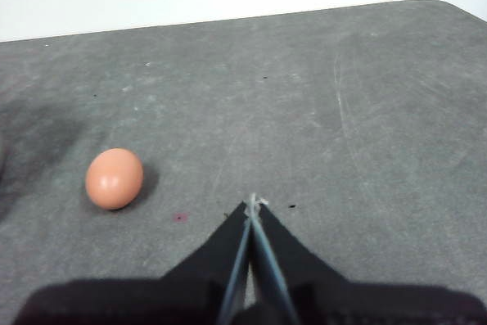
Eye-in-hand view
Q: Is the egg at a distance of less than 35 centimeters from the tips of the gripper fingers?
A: Yes.
